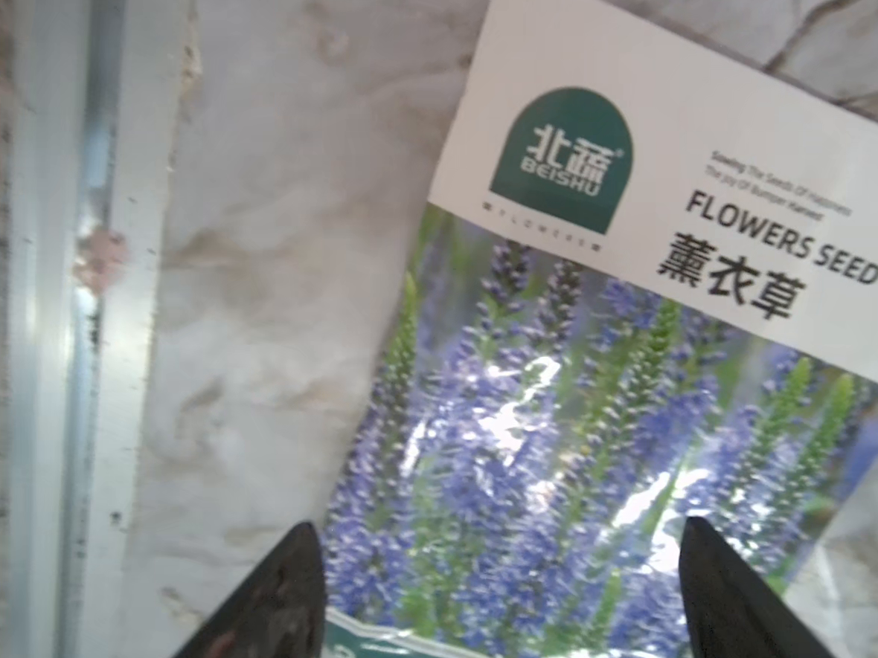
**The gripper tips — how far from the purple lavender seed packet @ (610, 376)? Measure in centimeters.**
3.9 centimeters.

